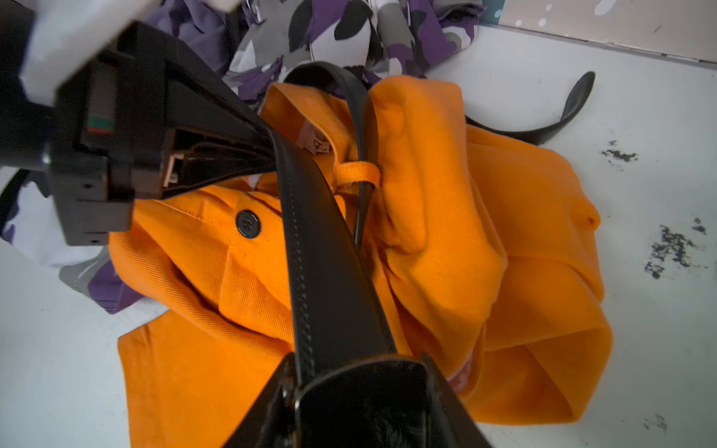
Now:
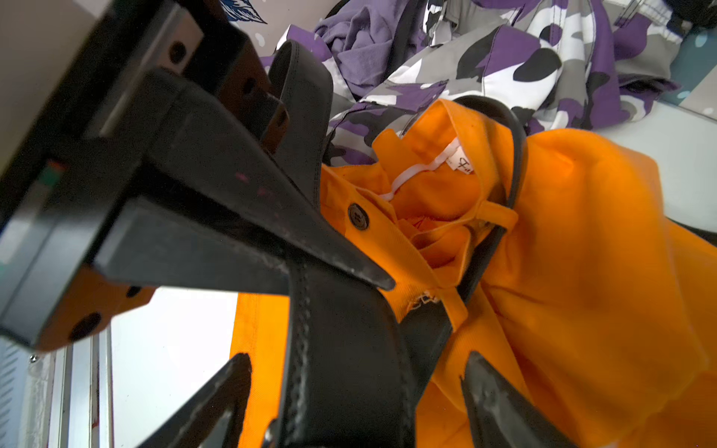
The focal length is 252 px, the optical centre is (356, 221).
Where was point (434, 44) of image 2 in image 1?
[260, 20]
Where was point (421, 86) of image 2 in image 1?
[263, 69]
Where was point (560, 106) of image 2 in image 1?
[390, 53]
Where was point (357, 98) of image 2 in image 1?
hidden
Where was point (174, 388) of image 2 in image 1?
out of view
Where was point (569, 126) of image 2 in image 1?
[404, 70]
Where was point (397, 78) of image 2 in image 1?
[238, 66]
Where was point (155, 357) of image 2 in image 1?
out of view
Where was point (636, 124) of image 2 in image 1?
[467, 51]
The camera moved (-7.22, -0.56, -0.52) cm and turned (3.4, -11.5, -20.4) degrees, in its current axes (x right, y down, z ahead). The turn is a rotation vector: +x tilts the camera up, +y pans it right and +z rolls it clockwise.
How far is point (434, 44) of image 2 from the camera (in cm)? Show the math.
In image 1: (260, 20)
Lens distortion: small, but non-square pixels can throw off triangulation
Estimated depth: about 32.7 cm
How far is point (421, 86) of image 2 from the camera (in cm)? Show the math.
In image 1: (263, 69)
Lens distortion: small, but non-square pixels can throw off triangulation
Estimated depth: about 32.4 cm
